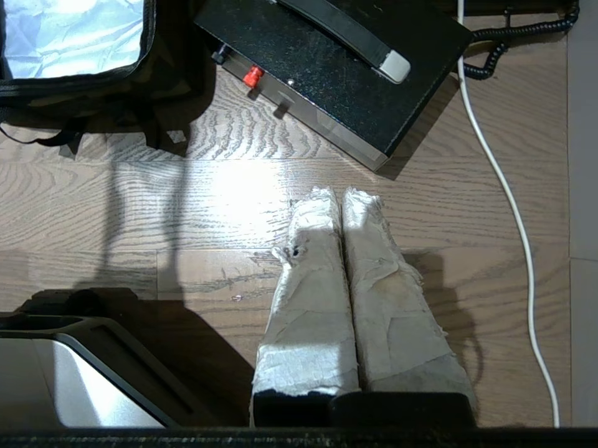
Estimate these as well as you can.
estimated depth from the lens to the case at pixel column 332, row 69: 429 millimeters
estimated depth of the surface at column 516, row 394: 580 millimeters
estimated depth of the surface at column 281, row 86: 453 millimeters
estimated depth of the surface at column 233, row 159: 583 millimeters
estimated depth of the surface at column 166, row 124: 584 millimeters
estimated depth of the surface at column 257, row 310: 589 millimeters
